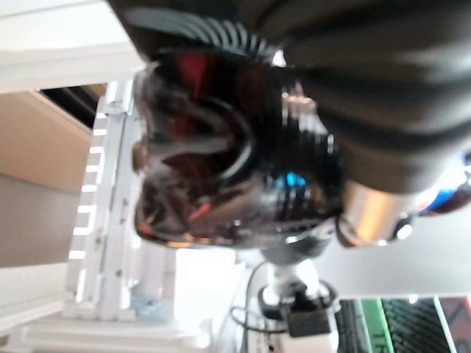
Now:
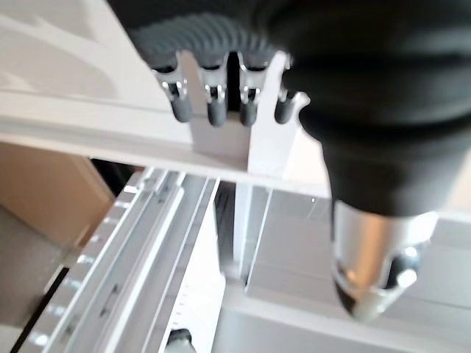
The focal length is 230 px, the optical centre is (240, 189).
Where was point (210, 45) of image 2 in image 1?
moved
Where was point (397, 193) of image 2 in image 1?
on the gripper
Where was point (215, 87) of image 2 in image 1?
moved
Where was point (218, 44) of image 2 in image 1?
moved
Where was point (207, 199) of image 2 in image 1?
hidden
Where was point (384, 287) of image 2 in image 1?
on the gripper
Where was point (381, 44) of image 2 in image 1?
on the gripper
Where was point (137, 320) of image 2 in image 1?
hidden
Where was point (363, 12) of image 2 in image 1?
on the gripper
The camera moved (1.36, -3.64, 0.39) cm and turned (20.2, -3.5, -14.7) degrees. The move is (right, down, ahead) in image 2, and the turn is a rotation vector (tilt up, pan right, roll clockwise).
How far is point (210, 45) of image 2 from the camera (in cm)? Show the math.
Match in image 1: it moved, so can't triangulate
Estimated depth ≈ 7.5 cm
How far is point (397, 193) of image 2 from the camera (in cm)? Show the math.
Match in image 1: it moves with the camera, so can't triangulate
Estimated depth ≈ 5.5 cm
